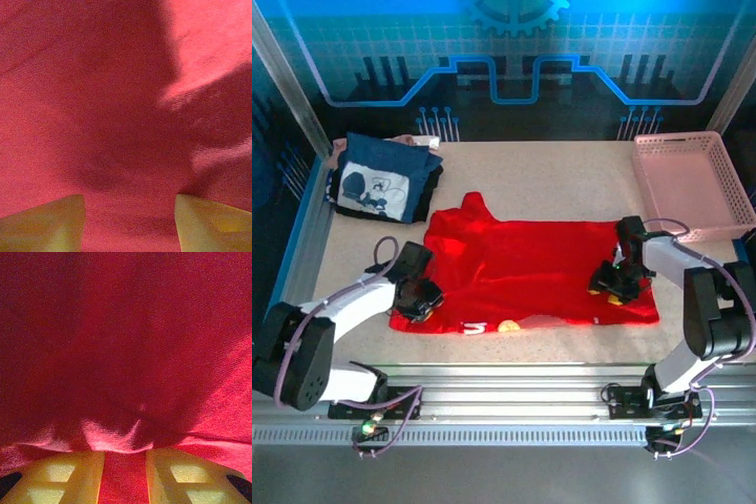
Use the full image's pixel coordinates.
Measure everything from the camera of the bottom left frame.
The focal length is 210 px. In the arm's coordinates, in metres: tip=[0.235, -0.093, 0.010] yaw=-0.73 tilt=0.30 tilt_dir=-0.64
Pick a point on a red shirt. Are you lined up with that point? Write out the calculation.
Red shirt: at (110, 345)
Spot straight below the gripper: (123, 452)
Error right in the picture ≈ -0.006 m
Error up in the picture ≈ 0.053 m
Picture right, in the arm's axes = (cos(yaw), sin(yaw)) = (cos(-0.73), sin(-0.73)) = (0.745, -0.667)
Picture up, in the arm's axes = (-sin(yaw), cos(yaw)) = (0.667, 0.745)
Move = error right × picture right + error up × picture up = -0.006 × (0.745, -0.667) + 0.053 × (0.667, 0.745) = (0.031, 0.043) m
Goal = tip + move = (0.235, -0.093) + (0.031, 0.043) = (0.266, -0.050) m
Length of the move = √(0.031² + 0.043²) = 0.053 m
Lined up (within 0.02 m)? 0.053 ≥ 0.02, so no
